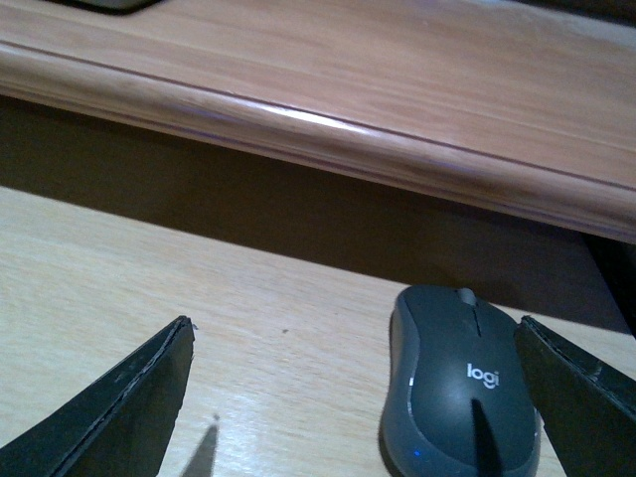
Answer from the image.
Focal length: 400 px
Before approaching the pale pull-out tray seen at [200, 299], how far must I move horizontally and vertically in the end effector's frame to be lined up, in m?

left 0.065m / down 0.049m

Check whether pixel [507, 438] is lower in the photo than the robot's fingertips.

yes

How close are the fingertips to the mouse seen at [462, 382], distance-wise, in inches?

roughly 2.6in

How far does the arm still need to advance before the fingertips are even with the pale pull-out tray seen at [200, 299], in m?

roughly 0.075m

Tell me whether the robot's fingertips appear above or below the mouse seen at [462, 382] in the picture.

above

